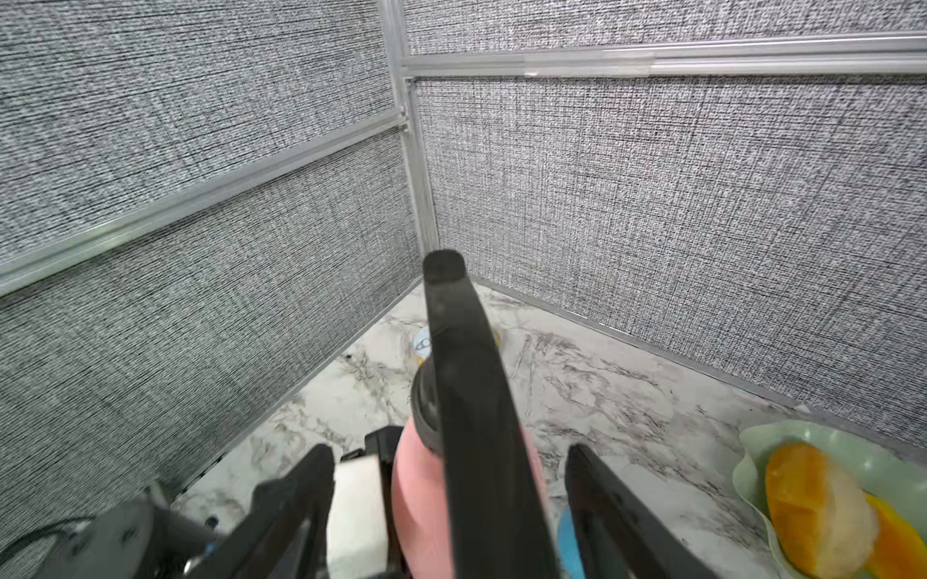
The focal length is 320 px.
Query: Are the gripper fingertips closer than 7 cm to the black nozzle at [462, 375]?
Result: yep
